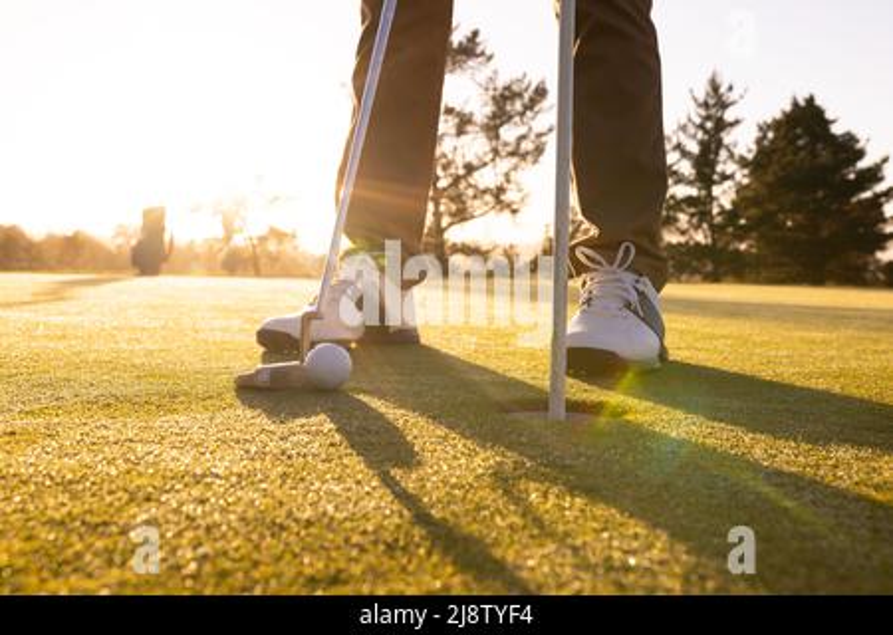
| camera range to the golf hole seen at (544, 413) | 1.3 meters |
| real distance the golf hole seen at (544, 413) to the white sneaker seen at (338, 322) | 0.5 meters |
| closest to lens, the spot at (403, 197) or the spot at (596, 296) | the spot at (596, 296) |
| depth to the shoelace seen at (608, 280) | 1.6 meters |
| the white sneaker seen at (338, 322) distance from lens | 1.7 meters |
| estimated depth of the spot at (616, 32) | 1.6 meters |
